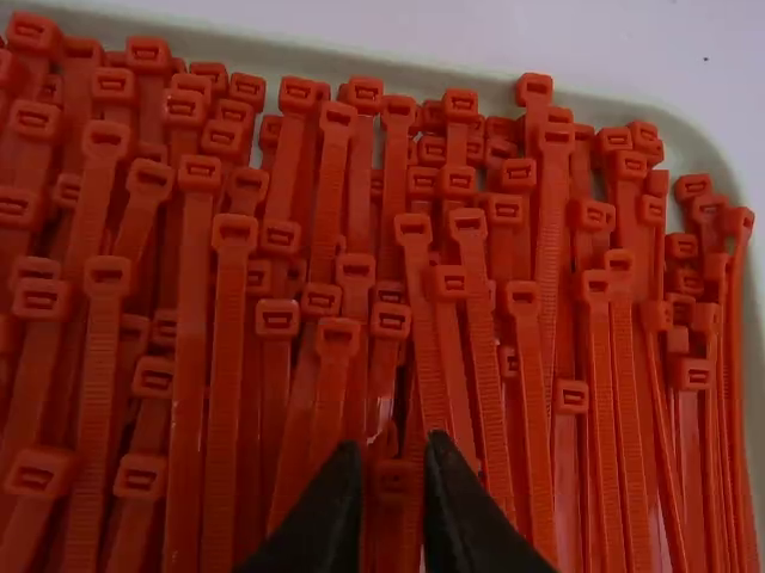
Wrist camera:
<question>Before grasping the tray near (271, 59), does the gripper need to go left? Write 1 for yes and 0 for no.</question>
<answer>1</answer>
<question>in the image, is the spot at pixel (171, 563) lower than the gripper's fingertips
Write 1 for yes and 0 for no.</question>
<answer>1</answer>
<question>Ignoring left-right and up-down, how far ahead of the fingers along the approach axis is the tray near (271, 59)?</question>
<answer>around 6.8 cm</answer>
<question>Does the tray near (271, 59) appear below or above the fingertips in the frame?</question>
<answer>above</answer>
